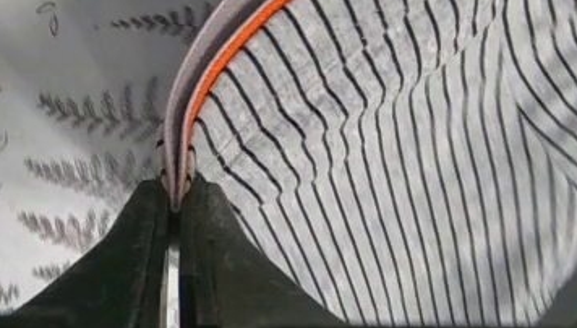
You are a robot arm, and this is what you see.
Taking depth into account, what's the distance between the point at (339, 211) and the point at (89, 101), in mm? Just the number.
106
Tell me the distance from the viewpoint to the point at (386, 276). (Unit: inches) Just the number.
11.4
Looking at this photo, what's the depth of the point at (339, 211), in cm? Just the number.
25.9
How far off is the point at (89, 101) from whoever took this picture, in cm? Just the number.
19.0
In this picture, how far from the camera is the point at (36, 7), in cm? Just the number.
17.0
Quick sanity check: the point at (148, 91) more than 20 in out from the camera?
No.
